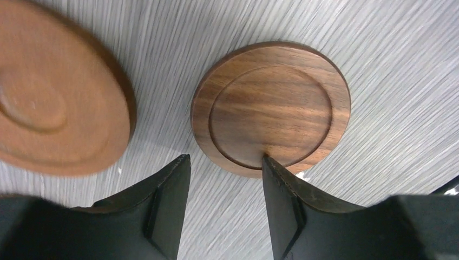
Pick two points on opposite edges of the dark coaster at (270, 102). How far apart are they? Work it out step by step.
True size ≈ 8.4 cm
Edge pixels: (190, 118), (349, 99)
Apparent size = √((349 − 190)² + (118 − 99)²) = 160 px
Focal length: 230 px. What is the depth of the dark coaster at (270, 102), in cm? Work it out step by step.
Depth = focal length × true size / apparent size = 230 × 8.4 / 160 = 12.1 cm
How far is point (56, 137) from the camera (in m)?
0.141
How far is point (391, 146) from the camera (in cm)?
15.0
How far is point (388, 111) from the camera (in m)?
0.135
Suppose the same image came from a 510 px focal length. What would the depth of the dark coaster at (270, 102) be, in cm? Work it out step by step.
Depth = focal length × true size / apparent size = 510 × 8.4 / 160 = 26.8 cm
